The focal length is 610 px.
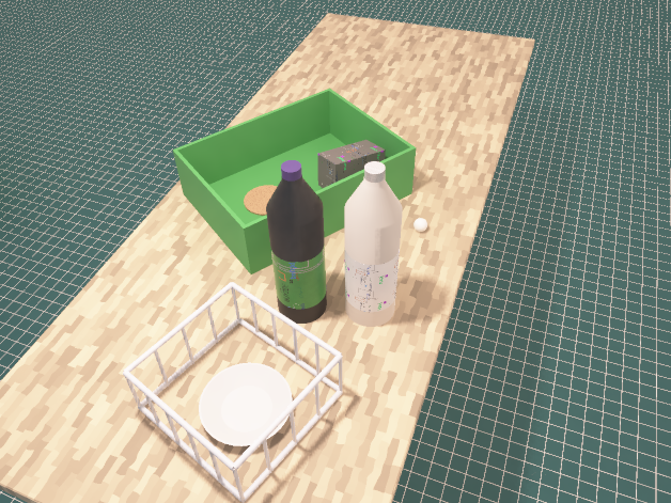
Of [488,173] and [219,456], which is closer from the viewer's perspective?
[219,456]

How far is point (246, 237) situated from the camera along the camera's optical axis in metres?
1.08

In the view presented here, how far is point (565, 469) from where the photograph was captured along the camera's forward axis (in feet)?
5.12

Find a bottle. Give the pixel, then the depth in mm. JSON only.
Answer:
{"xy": [297, 246], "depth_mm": 931}

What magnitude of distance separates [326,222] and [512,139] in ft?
5.31

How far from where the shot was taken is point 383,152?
1273mm

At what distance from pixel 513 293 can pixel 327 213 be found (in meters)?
1.00

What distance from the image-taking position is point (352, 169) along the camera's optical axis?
124.5 centimetres

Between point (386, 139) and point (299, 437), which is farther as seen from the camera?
point (386, 139)

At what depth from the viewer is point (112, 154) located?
254.4 cm

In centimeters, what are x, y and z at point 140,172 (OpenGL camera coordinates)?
(-80.1, 32.5, -245.0)

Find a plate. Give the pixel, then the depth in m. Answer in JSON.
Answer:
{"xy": [244, 403], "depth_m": 0.952}

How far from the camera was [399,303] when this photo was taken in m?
1.09

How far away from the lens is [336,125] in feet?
4.71

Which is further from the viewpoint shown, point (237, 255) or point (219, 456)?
point (237, 255)

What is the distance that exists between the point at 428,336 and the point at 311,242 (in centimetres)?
27.3

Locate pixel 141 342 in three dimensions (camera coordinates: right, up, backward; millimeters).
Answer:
(-335, -157, -1041)

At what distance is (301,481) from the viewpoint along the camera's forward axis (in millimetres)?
868

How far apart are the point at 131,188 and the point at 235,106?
0.69 m
